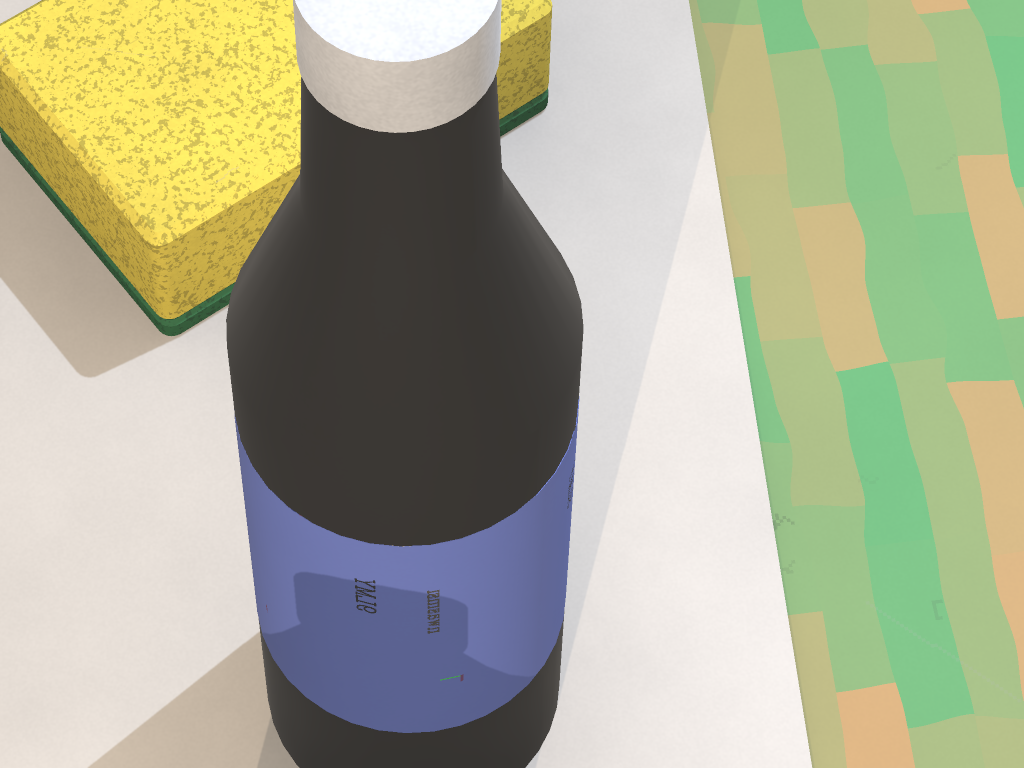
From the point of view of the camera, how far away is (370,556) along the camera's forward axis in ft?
1.763

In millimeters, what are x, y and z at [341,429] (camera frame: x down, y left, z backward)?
(7, 28, -509)

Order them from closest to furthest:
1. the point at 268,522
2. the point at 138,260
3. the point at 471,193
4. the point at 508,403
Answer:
the point at 471,193, the point at 508,403, the point at 268,522, the point at 138,260

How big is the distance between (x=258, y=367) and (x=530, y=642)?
0.326 feet

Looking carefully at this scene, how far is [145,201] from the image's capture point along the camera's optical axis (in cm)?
66.1

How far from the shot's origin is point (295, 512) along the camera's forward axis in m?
0.536

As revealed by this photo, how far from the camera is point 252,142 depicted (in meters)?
0.669

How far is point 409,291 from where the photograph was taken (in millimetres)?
489

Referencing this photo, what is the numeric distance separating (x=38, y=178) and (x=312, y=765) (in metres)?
0.158

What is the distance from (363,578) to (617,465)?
0.455 feet

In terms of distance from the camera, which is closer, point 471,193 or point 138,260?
point 471,193

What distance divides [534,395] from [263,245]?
0.051m

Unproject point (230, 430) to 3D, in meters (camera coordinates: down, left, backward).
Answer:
(0.010, 0.060, -0.677)

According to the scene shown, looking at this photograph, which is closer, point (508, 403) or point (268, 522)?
point (508, 403)

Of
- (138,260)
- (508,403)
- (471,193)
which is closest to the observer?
(471,193)

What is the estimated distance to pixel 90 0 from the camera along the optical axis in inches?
27.07

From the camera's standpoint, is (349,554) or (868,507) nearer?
(349,554)

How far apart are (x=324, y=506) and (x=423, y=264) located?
0.060 meters

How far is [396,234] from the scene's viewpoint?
0.478m

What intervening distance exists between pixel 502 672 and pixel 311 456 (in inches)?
3.53

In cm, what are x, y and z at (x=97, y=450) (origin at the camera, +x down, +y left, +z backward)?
(1.4, 8.9, -67.4)

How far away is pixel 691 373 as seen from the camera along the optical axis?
2.252 ft

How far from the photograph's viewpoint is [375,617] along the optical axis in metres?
0.557
